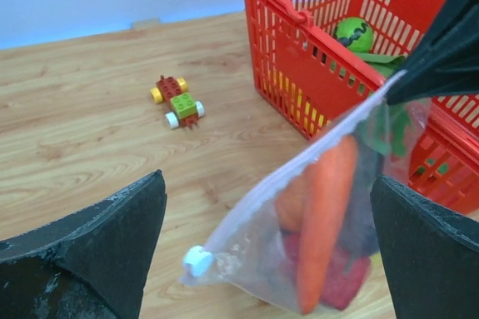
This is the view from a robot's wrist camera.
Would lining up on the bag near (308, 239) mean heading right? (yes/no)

yes

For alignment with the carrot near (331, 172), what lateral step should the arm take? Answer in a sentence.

The left/right displacement of the carrot near (331, 172) relative to the tool tip is 0.043 m right.

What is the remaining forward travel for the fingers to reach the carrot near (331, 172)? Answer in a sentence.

Projected onto the approach axis, the distance from the fingertips to the carrot near (331, 172) comes to 0.061 m.

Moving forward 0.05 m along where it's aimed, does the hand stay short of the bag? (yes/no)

no

